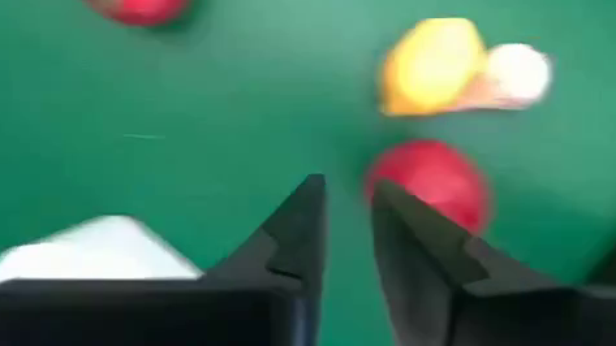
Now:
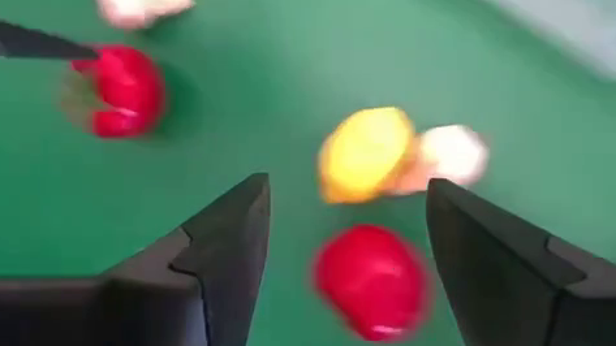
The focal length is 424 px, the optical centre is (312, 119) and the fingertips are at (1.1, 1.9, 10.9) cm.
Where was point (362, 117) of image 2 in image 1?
[435, 26]
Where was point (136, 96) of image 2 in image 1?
out of view
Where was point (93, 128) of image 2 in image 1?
[111, 6]
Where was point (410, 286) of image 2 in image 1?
[473, 199]
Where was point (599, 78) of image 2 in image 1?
out of view
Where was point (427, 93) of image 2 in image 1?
[485, 9]
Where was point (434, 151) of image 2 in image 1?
[501, 69]
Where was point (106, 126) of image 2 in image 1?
[130, 4]
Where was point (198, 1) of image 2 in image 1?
out of view
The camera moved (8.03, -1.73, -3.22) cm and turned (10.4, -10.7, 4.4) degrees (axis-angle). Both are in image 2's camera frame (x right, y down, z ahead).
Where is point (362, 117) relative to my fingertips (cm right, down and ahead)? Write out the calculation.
Match in image 1: (435, 26)
Lens distortion: small
With the camera's turn undone = (435, 26) rotated by (-10.4, 10.7, -4.4) degrees = (517, 88)
Disparity in x = 517 − 362 = 155 px
Pixels from centre = 517 − 312 = 205 px
Depth = (focal length × move right − pixels from centre × move ahead) ÷ disparity = (424 × 8.03 − 205 × (-3.22)) ÷ 155 = (3404.72 − (-660.1)) ÷ 155 = 4064.82 ÷ 155 = 26.2 cm
Right of the camera = (x − centre x) × depth ÷ focal length = (362 − 312) × 26.2 ÷ 424 = 3.1 cm
Down from the camera = (y − centre y) × depth ÷ focal length = (117 − 119) × 26.2 ÷ 424 = -0.1 cm
From the fingertips = (right, down, depth) − fingertips = (3.1, -0.1, 26.2) − (1.1, 1.9, 10.9) = (2.0, -2.0, 15.3) cm
Is that point where the fingertips would close? no
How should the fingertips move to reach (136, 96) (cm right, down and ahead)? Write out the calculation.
Match in image 1: out of view, so can't triangulate
Depth by eye ≈ 28.1 cm
Right of the camera = (x − centre x) × depth ÷ focal length = (136 − 312) × 28.1 ÷ 424 = -11.7 cm
Down from the camera = (y − centre y) × depth ÷ focal length = (96 − 119) × 28.1 ÷ 424 = -1.5 cm
From the fingertips = (right, down, depth) − fingertips = (-11.7, -1.5, 28.1) − (1.1, 1.9, 10.9) = (-12.8, -3.4, 17.2) cm
Is that point where the fingertips would close? no
